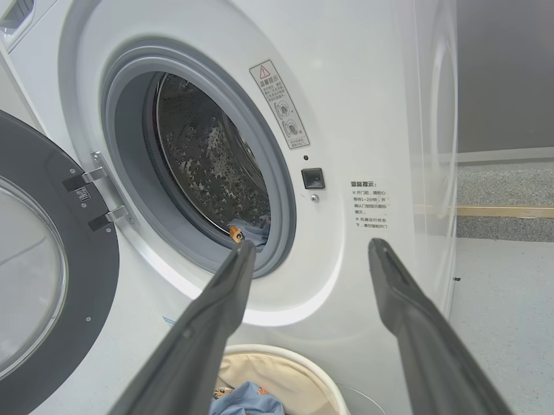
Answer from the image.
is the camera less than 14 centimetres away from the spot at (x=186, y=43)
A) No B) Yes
A)
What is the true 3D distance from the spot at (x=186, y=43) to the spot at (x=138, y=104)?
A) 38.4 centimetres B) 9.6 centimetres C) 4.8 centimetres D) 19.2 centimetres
D)
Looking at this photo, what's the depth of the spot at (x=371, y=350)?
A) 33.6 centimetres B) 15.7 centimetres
A)
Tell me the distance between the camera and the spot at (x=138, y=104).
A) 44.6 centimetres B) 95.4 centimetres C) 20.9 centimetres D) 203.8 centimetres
A)
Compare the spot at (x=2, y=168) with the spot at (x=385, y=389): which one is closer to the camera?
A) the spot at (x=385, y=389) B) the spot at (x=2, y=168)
A)
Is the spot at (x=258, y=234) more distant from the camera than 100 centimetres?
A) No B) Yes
A)
